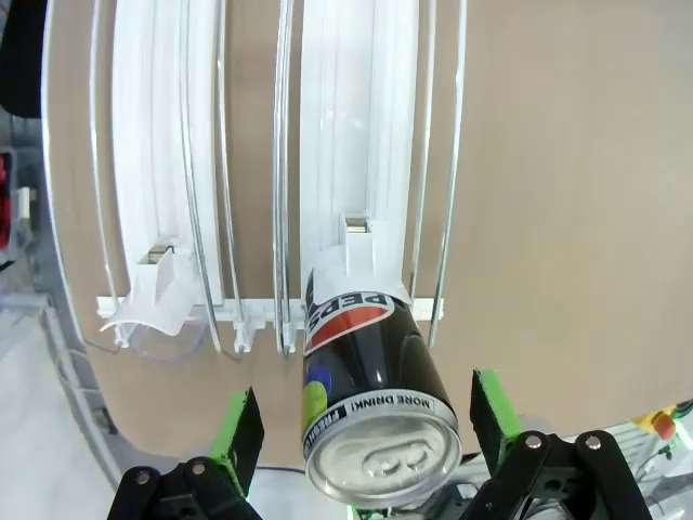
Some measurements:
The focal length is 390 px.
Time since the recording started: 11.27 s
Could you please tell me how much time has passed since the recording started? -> 11.27 s
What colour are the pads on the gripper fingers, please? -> Bright green
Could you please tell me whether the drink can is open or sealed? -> Sealed
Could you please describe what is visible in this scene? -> A drink can rests at the end of a white track with metal wire rails, above a tan surface. Two black gripper fingers with green pads are positioned on either side near the bottom of the view. A second, similar white track sits to the left, and some equipment is visible in the background.
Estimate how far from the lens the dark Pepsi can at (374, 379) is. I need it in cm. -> I'd say 12.7 centimeters.
